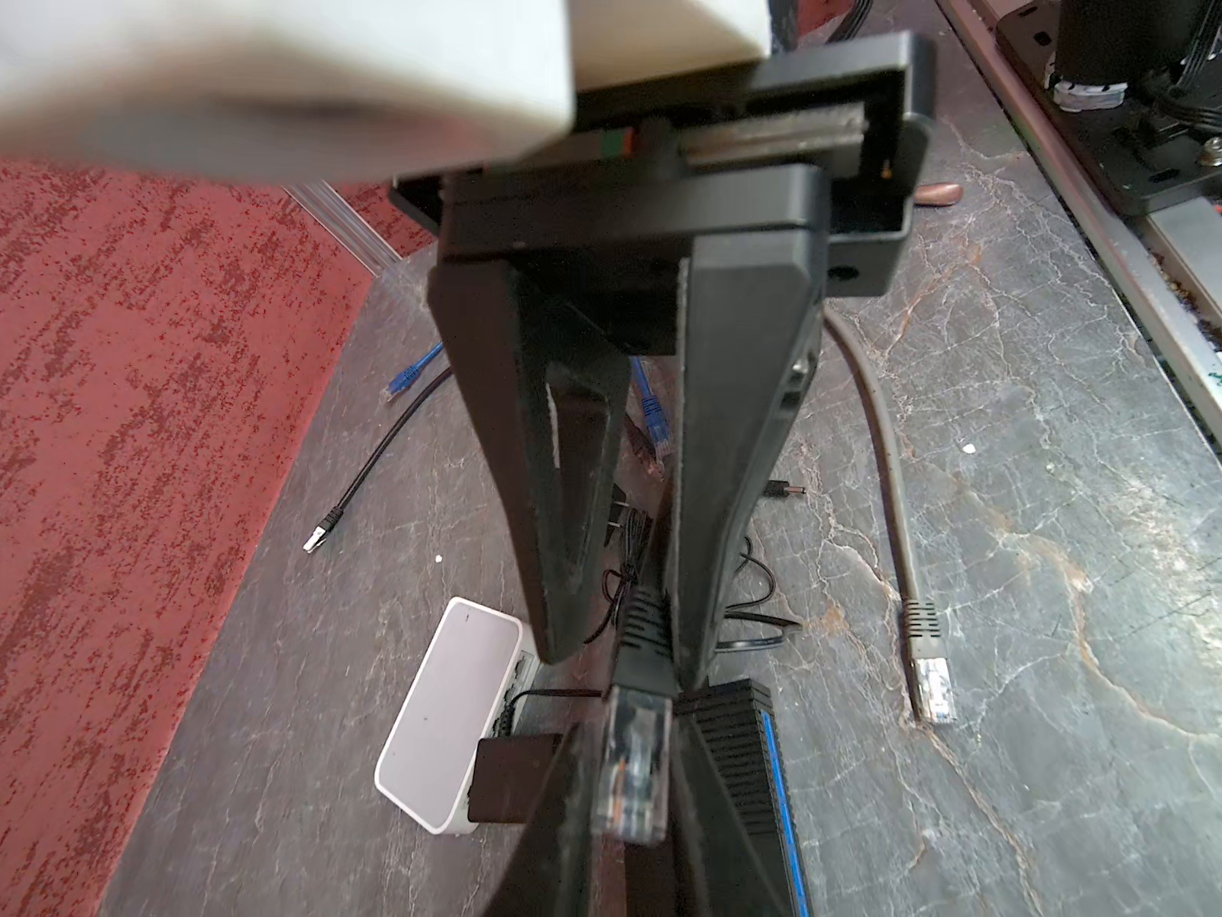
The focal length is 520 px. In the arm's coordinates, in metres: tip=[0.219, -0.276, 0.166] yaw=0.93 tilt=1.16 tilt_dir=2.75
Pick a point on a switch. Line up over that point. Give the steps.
Switch: at (746, 762)
Spot straight below the gripper: (627, 754)
Offset right in the picture: about -0.020 m (measured in the arm's xy plane; from this camera angle, the point appears right of the landing spot)
Offset up in the picture: about 0.014 m
Picture right, in the arm's axes = (cos(yaw), sin(yaw)) = (cos(0.93), sin(0.93)) = (0.598, 0.802)
Picture up, in the arm's axes = (-sin(yaw), cos(yaw)) = (-0.802, 0.598)
Move = offset right * picture right + offset up * picture up = -0.020 * (0.598, 0.802) + 0.014 * (-0.802, 0.598) = (-0.023, -0.008) m
Target = tip + move = (0.219, -0.276) + (-0.023, -0.008) = (0.196, -0.284) m
Distance to move = sqrt((-0.023)^2 + (-0.008)^2) = 0.024 m
Lined up already (within 0.02 m)? 0.024 >= 0.02, so no
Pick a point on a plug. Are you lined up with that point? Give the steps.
Plug: at (631, 762)
Spot straight below the gripper: (627, 754)
Offset right in the picture: about 0.004 m
Offset up in the picture: about -0.002 m
Picture right, in the arm's axes = (cos(yaw), sin(yaw)) = (cos(0.93), sin(0.93)) = (0.598, 0.802)
Picture up, in the arm's axes = (-sin(yaw), cos(yaw)) = (-0.802, 0.598)
Move = offset right * picture right + offset up * picture up = 0.004 * (0.598, 0.802) + (-0.002) * (-0.802, 0.598) = (0.004, 0.002) m
Target = tip + move = (0.219, -0.276) + (0.004, 0.002) = (0.223, -0.274) m
Distance to move = sqrt(0.004^2 + 0.002^2) = 0.004 m
Lined up (within 0.02 m)? 0.004 < 0.02, so yes
